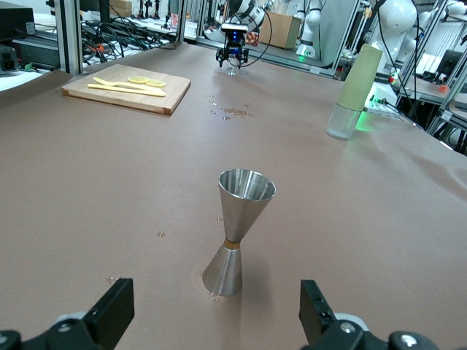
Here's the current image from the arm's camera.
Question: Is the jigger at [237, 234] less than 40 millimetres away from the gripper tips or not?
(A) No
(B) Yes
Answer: (A) No

